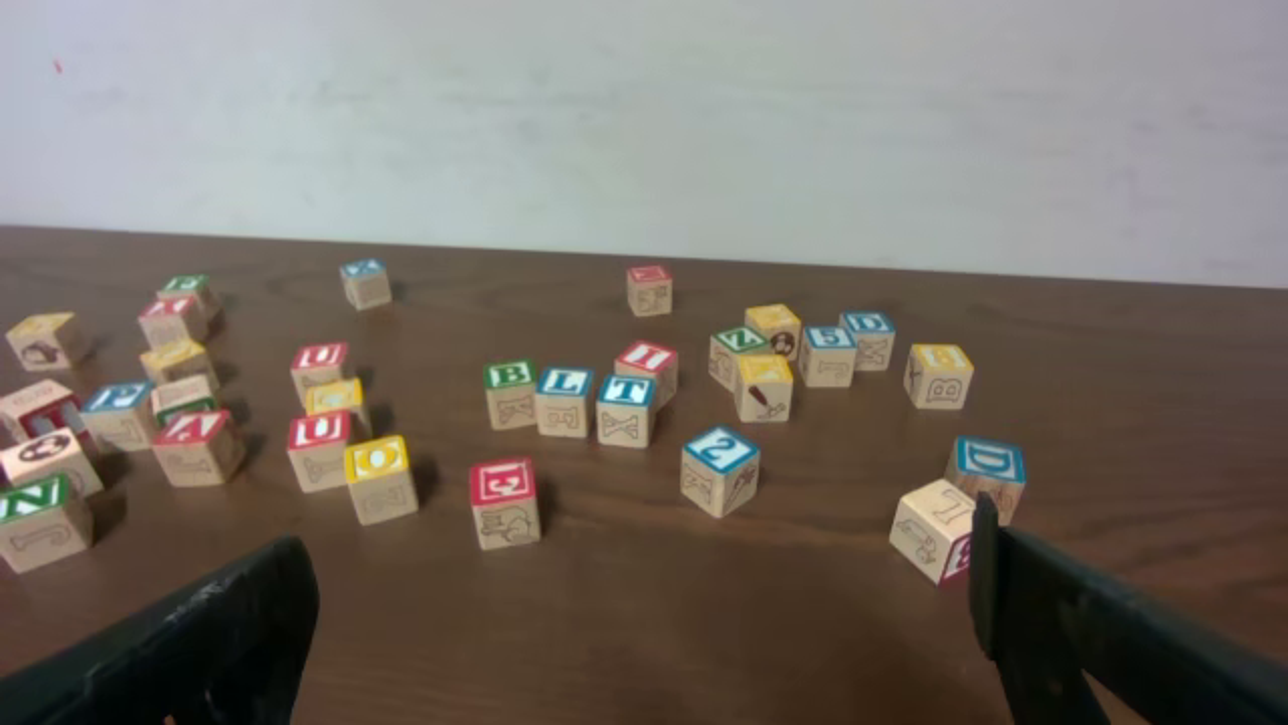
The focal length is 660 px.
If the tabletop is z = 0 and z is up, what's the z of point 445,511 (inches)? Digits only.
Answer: 0.0
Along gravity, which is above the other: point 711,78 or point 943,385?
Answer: point 711,78
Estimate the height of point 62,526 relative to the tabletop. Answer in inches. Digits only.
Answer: 0.7
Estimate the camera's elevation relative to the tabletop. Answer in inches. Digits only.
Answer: 9.6
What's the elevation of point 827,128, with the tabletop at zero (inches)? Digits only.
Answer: 4.8
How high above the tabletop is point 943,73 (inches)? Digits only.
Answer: 6.6
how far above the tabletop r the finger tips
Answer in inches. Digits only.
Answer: 6.5
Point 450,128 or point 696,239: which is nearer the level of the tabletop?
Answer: point 696,239
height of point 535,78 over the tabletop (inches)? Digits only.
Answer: 6.2
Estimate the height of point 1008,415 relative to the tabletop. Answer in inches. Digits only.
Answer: 0.0
